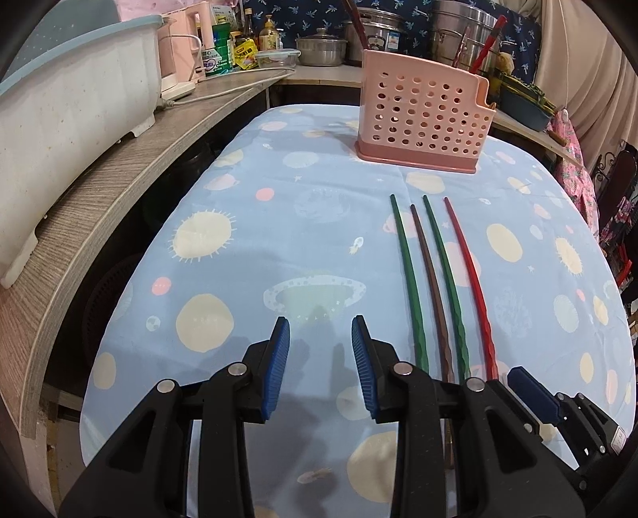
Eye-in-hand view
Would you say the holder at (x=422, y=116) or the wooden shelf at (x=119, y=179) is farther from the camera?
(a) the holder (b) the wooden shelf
(a)

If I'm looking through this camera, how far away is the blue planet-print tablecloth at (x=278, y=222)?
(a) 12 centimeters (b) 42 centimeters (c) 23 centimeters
(c)

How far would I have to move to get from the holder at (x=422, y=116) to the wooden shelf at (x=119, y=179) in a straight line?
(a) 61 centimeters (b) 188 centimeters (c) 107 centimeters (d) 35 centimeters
(d)

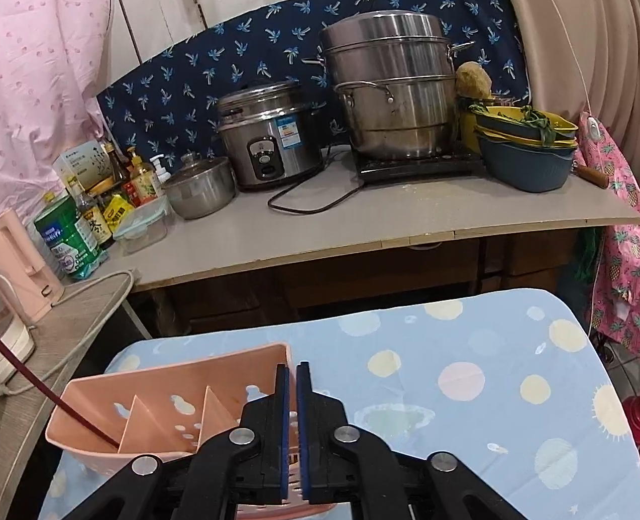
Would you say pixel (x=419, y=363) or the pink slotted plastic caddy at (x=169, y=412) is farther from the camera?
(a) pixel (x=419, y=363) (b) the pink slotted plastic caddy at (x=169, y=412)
(a)

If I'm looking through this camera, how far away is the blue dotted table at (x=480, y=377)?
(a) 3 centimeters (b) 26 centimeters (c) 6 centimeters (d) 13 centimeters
(b)

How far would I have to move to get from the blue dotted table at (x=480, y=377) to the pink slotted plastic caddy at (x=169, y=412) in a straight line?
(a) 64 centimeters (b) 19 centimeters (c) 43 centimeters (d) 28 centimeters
(d)

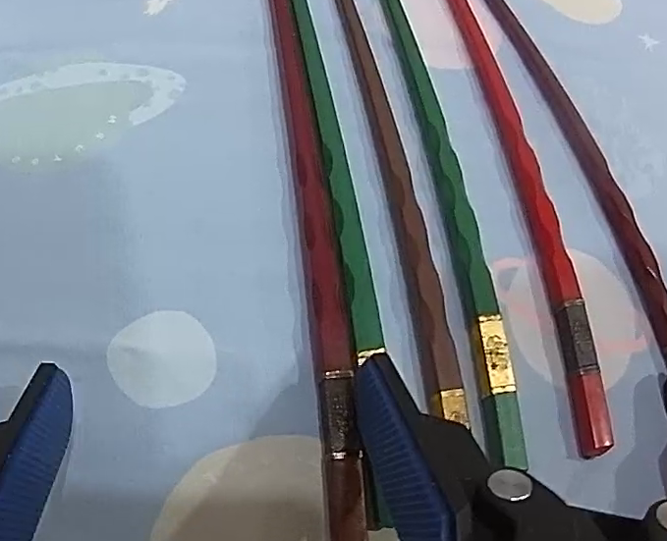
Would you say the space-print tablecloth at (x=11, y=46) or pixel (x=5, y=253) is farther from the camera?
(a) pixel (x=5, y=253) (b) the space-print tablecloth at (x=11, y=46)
(b)

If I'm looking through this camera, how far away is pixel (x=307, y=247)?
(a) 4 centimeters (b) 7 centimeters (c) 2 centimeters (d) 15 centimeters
(d)

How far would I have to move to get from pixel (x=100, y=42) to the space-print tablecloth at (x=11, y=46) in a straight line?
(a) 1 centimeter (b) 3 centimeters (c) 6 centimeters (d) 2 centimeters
(b)

